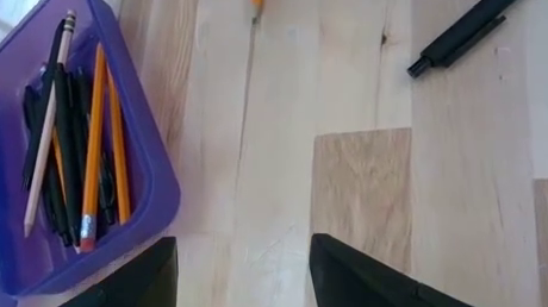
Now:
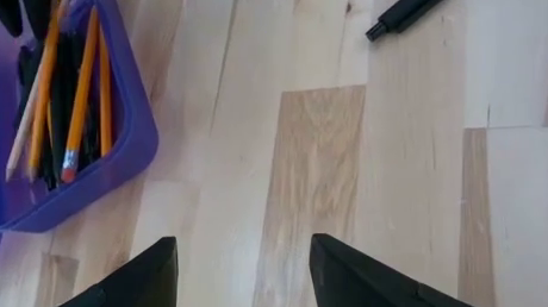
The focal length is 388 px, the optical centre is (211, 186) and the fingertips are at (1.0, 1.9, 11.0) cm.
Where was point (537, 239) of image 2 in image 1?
out of view
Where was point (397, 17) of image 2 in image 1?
[442, 51]
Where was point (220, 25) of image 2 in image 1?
[238, 61]
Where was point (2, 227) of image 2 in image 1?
[18, 296]
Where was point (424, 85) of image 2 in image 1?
[481, 127]
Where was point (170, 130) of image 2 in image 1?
[192, 179]
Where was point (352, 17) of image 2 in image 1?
[388, 50]
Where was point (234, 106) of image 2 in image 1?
[261, 152]
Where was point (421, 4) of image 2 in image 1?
[470, 35]
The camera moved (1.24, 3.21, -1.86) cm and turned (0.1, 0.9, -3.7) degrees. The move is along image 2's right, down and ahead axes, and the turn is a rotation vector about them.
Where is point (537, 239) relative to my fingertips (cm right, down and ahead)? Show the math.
Match in image 1: out of view, so can't triangulate
Depth ≈ 15.3 cm
Right of the camera ≈ 13.1 cm
Down from the camera ≈ 2.1 cm
From the fingertips = (right, down, depth) - fingertips = (13.1, 2.1, 15.3) - (1.0, 1.9, 11.0) = (12.1, 0.2, 4.3) cm
If I closed now, would that point be between the fingertips? no
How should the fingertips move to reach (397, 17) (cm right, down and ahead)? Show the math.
Match in image 1: (442, 51)
Lens distortion: small
Without the rotation = (442, 51) rotated by (-0.1, -0.9, 3.7) degrees = (442, 68)
Parallax in y = 68 - 17 = 51 px
Pixels from centre = 68 - 186 = -118 px
Depth = (focal length × move down - pixels from centre × move ahead) / parallax = (388 × 3.21 - (-118) × (-1.86)) / 51 = (1245.48 - 219.48) / 51 = 1026 / 51 = 20.1 cm
Right of the camera ≈ 9.8 cm
Down from the camera ≈ -8.9 cm
From the fingertips = (right, down, depth) - fingertips = (9.8, -8.9, 20.1) - (1.0, 1.9, 11.0) = (8.8, -10.8, 9.1) cm
If I closed now, would that point be between the fingertips? no
